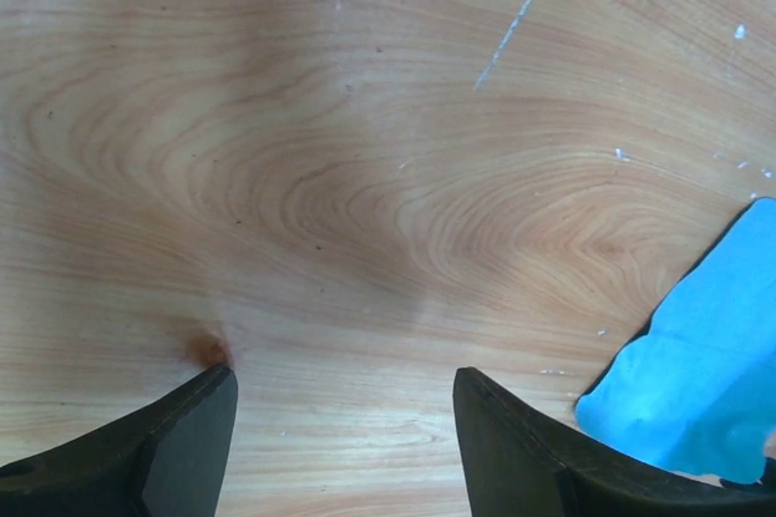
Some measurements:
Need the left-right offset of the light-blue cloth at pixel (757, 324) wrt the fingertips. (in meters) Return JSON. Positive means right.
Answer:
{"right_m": 0.18}
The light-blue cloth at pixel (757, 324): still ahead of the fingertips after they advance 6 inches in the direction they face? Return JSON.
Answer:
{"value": false}
